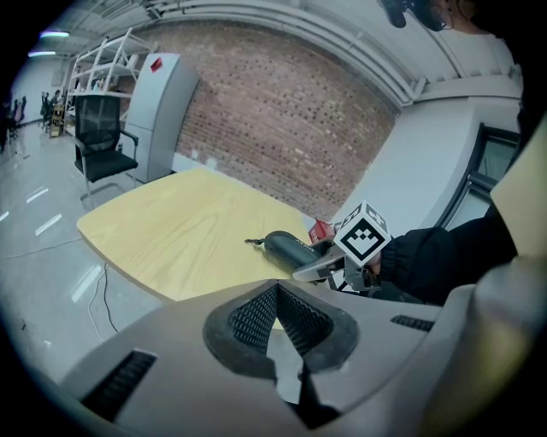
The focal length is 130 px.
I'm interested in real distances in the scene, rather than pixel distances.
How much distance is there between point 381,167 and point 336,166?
597 millimetres

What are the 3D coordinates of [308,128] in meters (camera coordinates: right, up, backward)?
(0.420, 1.048, -1.356)

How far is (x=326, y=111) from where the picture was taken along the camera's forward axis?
4.058 feet

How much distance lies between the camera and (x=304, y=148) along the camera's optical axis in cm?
147.7

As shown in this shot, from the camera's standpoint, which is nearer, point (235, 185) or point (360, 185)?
point (235, 185)

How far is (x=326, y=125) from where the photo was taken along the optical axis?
1324mm

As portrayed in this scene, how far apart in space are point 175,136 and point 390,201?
2643 mm

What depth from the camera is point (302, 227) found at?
1.810ft

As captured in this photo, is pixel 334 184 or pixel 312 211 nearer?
pixel 334 184

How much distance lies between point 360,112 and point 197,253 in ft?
6.85

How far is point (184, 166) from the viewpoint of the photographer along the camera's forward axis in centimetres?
158.8

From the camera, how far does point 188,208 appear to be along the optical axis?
306mm

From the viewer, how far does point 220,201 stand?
41.3 centimetres

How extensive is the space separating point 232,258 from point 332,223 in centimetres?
189.8

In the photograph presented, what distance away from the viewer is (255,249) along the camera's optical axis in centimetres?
30.8

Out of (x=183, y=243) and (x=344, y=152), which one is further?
(x=344, y=152)

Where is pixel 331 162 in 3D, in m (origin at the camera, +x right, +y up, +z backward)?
(0.745, 0.687, -1.536)
